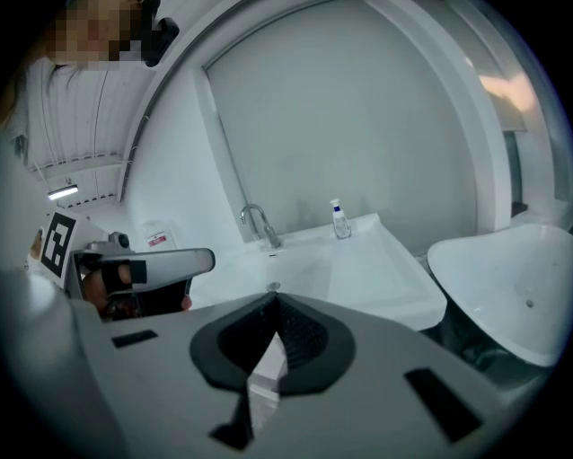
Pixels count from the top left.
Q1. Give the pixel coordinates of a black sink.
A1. Not in view

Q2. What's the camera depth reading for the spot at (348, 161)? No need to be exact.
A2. About 62 cm

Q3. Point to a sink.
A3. (358, 269)

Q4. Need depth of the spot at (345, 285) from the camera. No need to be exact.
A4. About 27 cm

